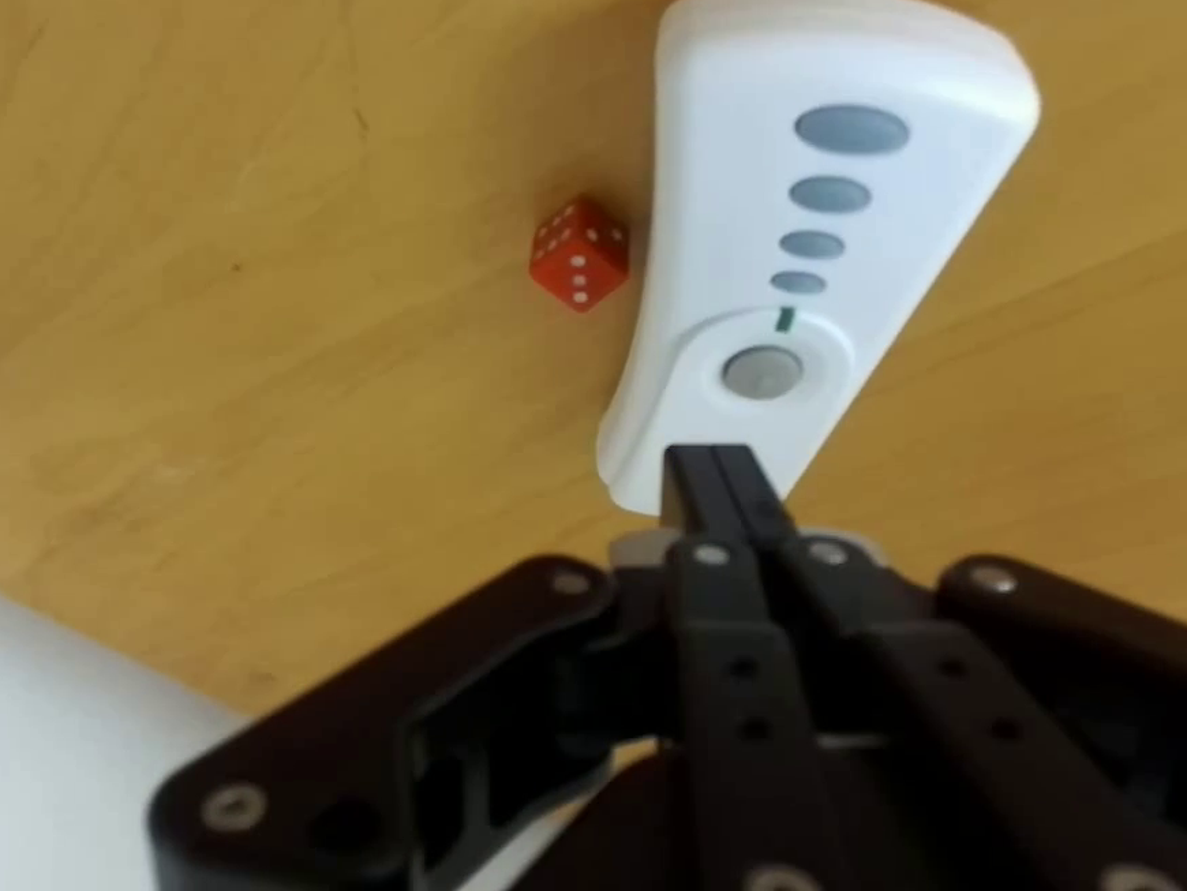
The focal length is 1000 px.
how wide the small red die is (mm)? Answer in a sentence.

That'd be about 20 mm.

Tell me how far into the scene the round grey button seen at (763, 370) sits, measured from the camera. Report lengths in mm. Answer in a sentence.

It's 193 mm away.

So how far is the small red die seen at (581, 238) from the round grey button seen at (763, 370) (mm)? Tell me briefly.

Estimated: 44 mm.

